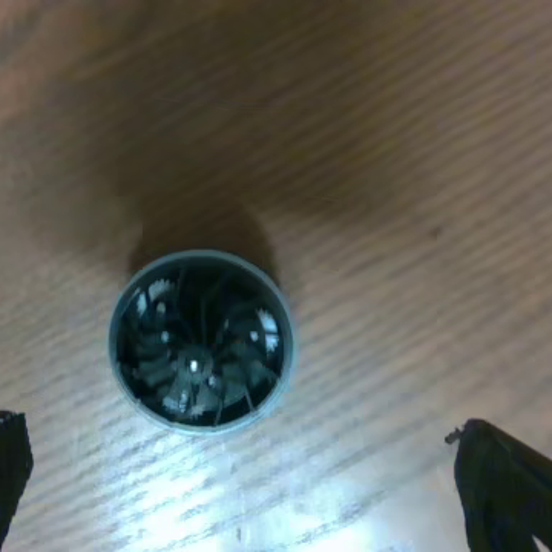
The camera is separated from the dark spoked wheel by 13.3 centimeters.
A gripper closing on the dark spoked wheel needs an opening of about 5.0 centimeters.
